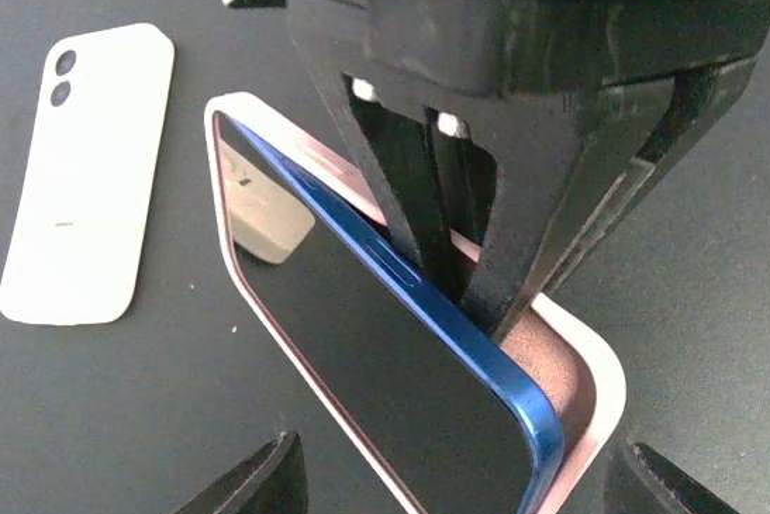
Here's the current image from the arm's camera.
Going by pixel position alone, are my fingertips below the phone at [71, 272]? yes
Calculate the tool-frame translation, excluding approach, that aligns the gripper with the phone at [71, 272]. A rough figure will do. 18 cm to the left and 4 cm down
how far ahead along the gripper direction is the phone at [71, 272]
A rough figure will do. 16 cm
